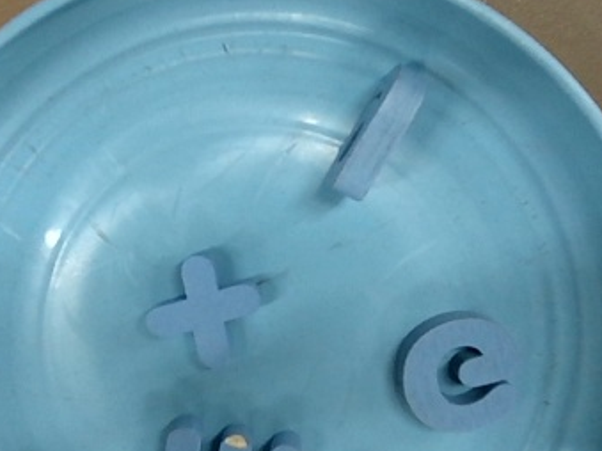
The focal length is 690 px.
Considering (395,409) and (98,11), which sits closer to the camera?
(98,11)

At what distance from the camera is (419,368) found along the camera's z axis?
0.588 ft

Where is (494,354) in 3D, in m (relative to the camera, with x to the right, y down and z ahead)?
(0.050, 0.034, 0.180)

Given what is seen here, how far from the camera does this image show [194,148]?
17.6 centimetres

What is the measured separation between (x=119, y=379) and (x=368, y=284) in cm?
7.1

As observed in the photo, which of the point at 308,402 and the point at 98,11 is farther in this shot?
the point at 308,402

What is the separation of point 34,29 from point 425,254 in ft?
0.360

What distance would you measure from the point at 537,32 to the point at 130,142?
10.9 cm

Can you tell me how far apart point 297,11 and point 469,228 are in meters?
0.070

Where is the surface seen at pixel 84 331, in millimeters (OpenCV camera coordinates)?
(-58, 28, 179)

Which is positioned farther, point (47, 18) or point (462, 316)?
point (462, 316)

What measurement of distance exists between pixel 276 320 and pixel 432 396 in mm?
45

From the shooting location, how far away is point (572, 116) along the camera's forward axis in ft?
0.532

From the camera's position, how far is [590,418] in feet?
0.582

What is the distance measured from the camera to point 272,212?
179 millimetres

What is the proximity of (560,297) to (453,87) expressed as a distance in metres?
0.061

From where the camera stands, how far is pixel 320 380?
7.24 inches

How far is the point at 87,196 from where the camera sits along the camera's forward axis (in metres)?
0.175

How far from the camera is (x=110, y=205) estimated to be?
6.94 inches

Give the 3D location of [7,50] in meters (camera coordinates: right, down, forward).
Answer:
(-0.066, -0.040, 0.153)

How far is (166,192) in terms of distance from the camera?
0.177 meters
